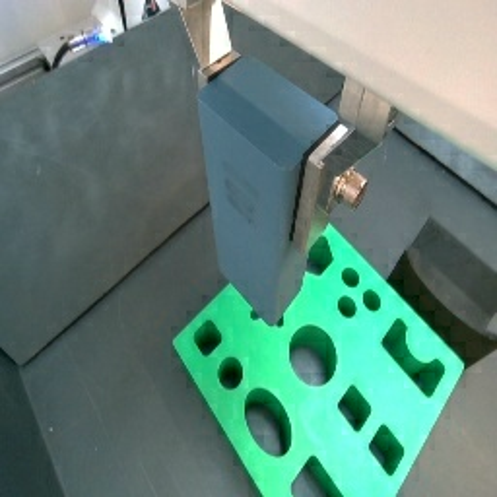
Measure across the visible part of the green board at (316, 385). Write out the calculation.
Physical size ≈ 22.9 cm
Edges: (241, 457), (402, 303)
Size in pixels = √((402 - 241)² + (457 - 303)²) = 223 px
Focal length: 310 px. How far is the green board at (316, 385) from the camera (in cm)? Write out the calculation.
Depth = focal length · physical size / size in pixels = 310 · 22.9 / 223 = 31.8 cm
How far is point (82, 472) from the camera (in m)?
0.329
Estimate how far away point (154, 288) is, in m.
0.427
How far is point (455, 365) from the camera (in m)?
0.331
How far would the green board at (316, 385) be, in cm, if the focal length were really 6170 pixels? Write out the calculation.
Depth = focal length · physical size / size in pixels = 6170 · 22.9 / 223 = 633.6 cm
